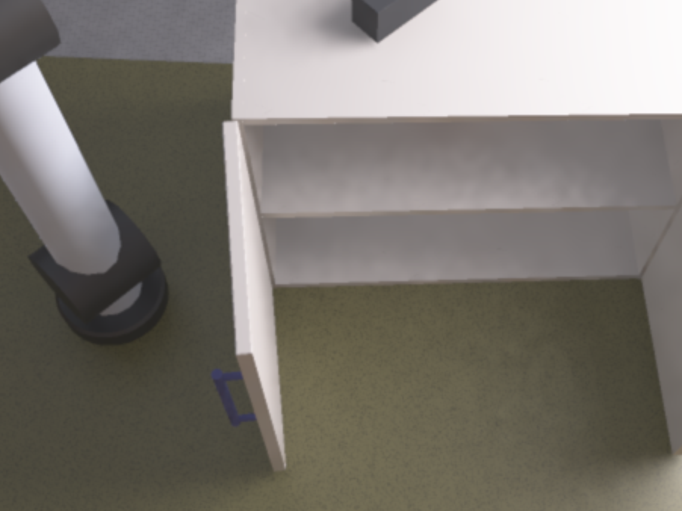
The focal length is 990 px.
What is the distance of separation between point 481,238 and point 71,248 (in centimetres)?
51.8

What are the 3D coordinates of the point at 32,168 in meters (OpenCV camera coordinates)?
(-0.288, -0.081, 0.969)

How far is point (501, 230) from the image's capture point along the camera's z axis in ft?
4.305

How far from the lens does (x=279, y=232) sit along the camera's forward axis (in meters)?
1.320

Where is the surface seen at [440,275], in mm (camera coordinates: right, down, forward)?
(129, 26, 1283)

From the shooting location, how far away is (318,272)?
1.290 m

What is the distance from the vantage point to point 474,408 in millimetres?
1209

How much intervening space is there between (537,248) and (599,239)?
0.086m

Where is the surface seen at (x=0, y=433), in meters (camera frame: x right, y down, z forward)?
(-0.401, 0.211, 1.214)

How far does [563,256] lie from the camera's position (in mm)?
1292

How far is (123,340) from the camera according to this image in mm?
1250

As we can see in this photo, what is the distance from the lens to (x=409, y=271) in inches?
50.70

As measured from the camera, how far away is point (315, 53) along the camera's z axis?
1000 millimetres

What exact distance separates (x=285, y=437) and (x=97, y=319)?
271 mm

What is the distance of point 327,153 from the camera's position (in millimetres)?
1160
